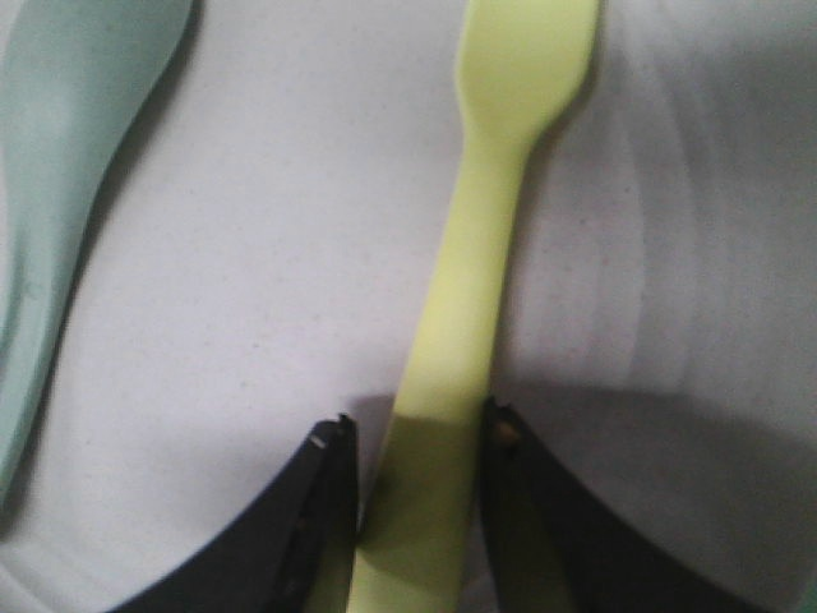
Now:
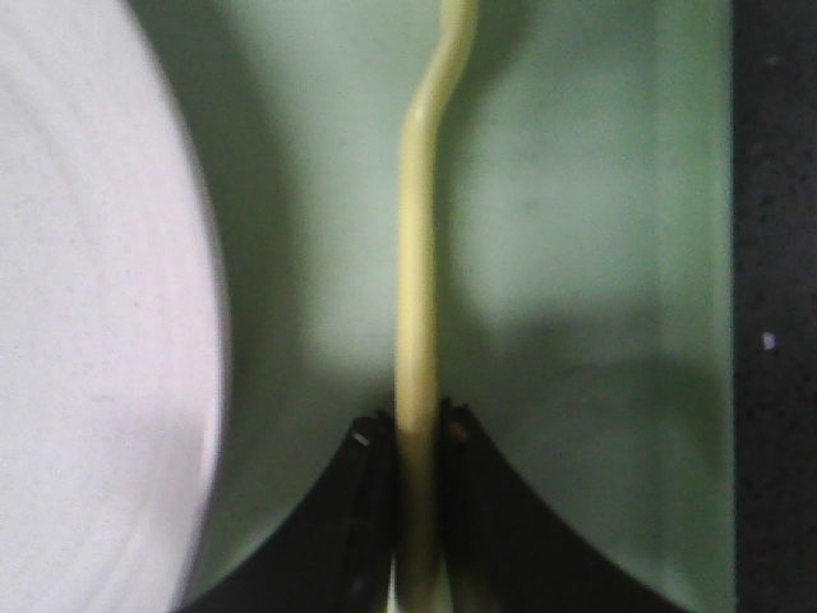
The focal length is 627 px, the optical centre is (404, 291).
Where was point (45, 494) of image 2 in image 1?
hidden
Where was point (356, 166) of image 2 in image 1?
out of view
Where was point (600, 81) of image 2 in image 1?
out of view
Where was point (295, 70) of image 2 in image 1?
out of view
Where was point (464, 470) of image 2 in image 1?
on the gripper
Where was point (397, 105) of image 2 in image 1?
out of view
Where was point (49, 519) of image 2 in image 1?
hidden
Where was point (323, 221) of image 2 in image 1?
out of view
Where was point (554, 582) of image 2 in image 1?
on the gripper
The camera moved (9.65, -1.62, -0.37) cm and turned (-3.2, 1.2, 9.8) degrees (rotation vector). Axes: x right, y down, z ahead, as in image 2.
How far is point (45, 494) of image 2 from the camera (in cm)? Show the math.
In image 1: hidden, so can't triangulate
Depth by eye ≈ 13.3 cm
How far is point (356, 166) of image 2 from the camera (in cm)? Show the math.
In image 1: out of view, so can't triangulate
Depth by eye ≈ 12.1 cm
